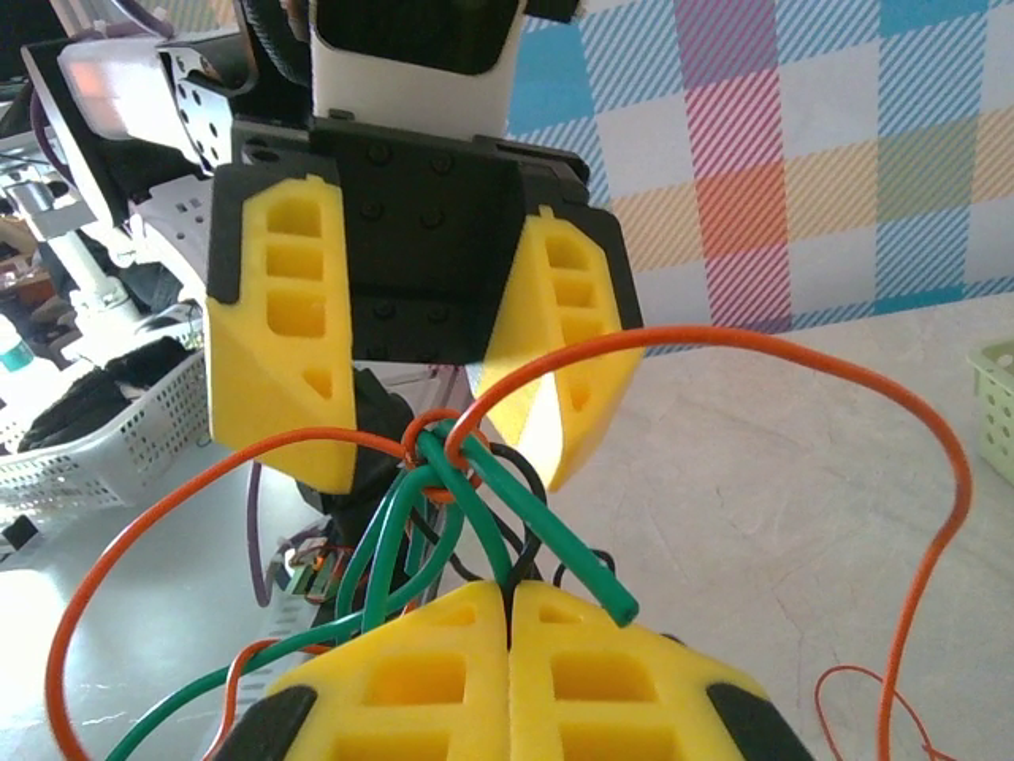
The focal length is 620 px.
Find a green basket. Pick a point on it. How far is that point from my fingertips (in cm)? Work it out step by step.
Where the fingertips would meet: at (509, 617), depth ≈ 9.3 cm
Green basket: at (994, 360), depth ≈ 39.9 cm
Ahead = object depth − fingertip depth = 39.9 − 9.3 = 30.6 cm
Right of the fingertips ≈ 31.9 cm
Down from the fingertips ≈ -4.9 cm
Total distance = √(ahead² + right² + down²) = √(30.6² + 31.9² + (-4.9)²) = 44.5 cm
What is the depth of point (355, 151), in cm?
14.9
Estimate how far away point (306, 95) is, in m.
0.242
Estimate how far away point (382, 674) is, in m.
0.070
